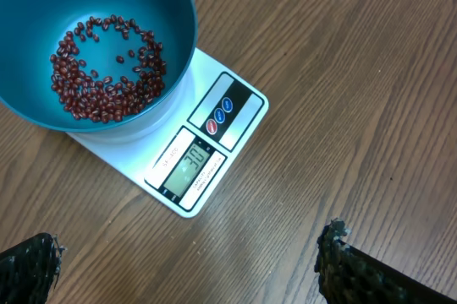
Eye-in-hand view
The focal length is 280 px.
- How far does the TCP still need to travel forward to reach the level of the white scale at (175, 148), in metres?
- approx. 0.175 m
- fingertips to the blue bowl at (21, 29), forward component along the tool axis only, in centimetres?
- approx. 19.0 cm
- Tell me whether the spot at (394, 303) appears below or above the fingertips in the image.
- below
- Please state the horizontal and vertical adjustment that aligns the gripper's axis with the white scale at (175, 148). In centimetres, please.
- left: 1.4 cm; down: 4.3 cm
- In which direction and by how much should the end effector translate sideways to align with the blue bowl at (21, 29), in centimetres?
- left: 14.8 cm
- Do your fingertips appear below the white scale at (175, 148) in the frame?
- yes
